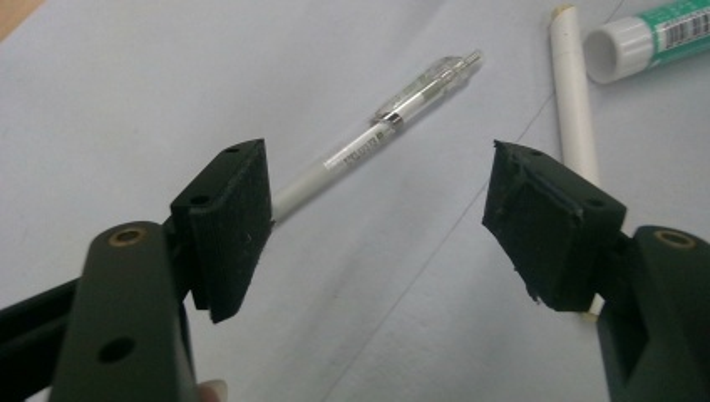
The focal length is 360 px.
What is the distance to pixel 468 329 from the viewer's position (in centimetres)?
15.3

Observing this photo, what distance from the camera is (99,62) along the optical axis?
0.219m

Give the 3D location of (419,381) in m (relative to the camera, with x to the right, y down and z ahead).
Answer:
(0.027, 0.074, 0.150)

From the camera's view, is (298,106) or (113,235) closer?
(113,235)

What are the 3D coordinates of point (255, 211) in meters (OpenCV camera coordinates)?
(-0.027, 0.003, 0.098)

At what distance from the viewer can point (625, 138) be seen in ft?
0.538

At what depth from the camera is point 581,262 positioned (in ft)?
0.254

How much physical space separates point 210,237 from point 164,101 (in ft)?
0.533

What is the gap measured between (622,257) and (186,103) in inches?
8.17

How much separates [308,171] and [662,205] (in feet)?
0.510

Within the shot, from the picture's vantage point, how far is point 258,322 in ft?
0.541

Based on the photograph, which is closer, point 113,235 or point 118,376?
point 118,376

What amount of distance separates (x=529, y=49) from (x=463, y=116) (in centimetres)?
5.0

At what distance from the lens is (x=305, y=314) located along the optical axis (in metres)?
0.163

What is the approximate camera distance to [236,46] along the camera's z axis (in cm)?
20.8

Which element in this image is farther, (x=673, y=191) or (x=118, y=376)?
(x=673, y=191)

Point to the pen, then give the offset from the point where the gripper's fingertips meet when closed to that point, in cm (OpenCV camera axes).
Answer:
(394, 126), offset (1.4, -3.1, 6.6)

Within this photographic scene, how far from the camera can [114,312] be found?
0.057m
